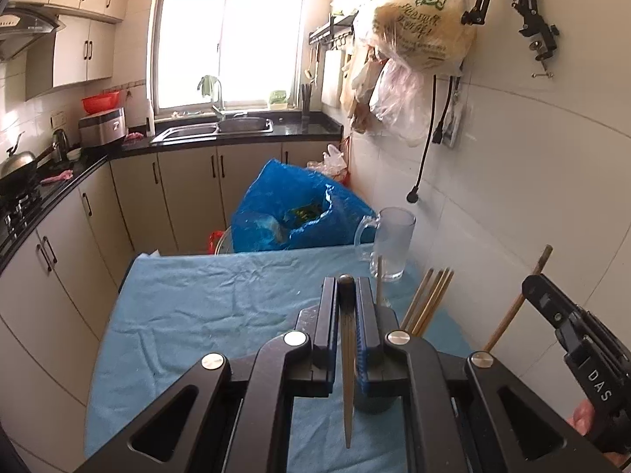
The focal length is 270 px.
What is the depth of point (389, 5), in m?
0.432
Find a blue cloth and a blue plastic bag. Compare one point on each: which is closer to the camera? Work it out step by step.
Blue cloth: pixel (197, 309), depth ≈ 45.2 cm
Blue plastic bag: pixel (297, 212), depth ≈ 92.5 cm
Comparison: 45.2 < 92.5
Answer: blue cloth
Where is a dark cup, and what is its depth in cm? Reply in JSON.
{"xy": [374, 402], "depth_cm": 30.4}
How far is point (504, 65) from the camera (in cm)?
41.9
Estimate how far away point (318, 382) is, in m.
0.069
